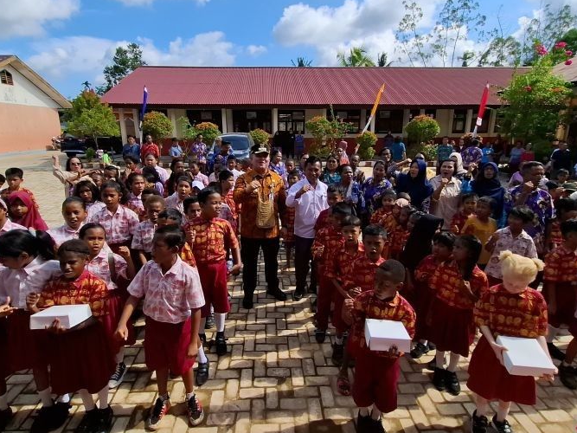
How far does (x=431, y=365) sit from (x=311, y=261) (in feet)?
6.66

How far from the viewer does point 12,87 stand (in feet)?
72.5

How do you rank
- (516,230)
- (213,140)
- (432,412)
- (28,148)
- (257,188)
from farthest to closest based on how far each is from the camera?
(28,148) > (213,140) > (257,188) > (516,230) > (432,412)

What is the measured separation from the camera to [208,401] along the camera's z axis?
116 inches

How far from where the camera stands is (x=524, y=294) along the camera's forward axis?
2424mm

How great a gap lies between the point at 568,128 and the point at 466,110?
6357 millimetres

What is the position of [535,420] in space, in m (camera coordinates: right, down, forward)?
(1.91, 1.57, 2.80)

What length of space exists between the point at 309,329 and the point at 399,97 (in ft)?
59.3

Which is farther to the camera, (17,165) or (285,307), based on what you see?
(17,165)

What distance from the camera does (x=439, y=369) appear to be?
10.4 feet

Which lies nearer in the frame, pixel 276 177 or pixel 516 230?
pixel 516 230

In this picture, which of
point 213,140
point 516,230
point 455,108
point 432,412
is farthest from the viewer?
point 455,108

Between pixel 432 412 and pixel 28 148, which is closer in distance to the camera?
pixel 432 412

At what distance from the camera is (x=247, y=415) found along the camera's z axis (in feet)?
9.26

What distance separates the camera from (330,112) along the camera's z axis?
1915 centimetres

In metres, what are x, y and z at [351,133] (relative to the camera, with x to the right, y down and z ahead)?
(3.53, -4.64, 19.95)

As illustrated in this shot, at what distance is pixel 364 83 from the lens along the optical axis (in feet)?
69.1

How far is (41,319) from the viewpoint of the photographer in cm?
214

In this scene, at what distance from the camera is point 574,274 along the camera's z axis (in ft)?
10.7

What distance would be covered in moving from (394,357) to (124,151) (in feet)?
37.7

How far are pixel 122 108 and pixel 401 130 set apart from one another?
15.3 meters

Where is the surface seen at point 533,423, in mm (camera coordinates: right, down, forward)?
(1868, 1581, 2765)

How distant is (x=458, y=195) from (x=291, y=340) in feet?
9.19
